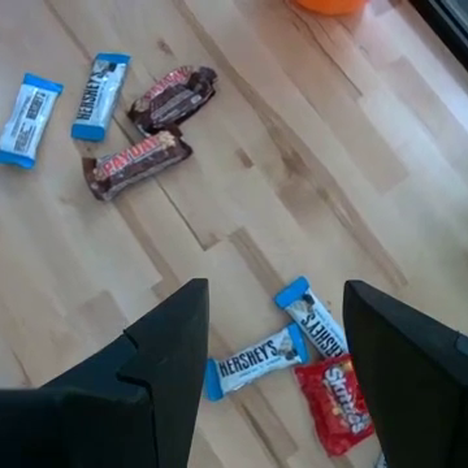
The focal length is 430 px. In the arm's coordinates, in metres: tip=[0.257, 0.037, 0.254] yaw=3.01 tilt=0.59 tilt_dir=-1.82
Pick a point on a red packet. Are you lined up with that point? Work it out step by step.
Red packet: at (334, 399)
Going straight down, the gripper lands at: (235, 321)
Error right in the picture ≈ 0.083 m
Error up in the picture ≈ -0.064 m
Picture right, in the arm's axes = (cos(yaw), sin(yaw)) = (cos(3.01), sin(3.01)) = (-0.991, 0.131)
Picture up, in the arm's axes = (-sin(yaw), cos(yaw)) = (-0.131, -0.991)
Move = error right · picture right + error up · picture up = 0.083 · (-0.991, 0.131) + (-0.064) · (-0.131, -0.991) = (-0.074, 0.074) m
Goal = tip + move = (0.257, 0.037) + (-0.074, 0.074) = (0.183, 0.111) m
Length of the move = √((-0.074)² + 0.074²) = 0.105 m
Lined up (within 0.02 m)? 0.105 ≥ 0.02, so no
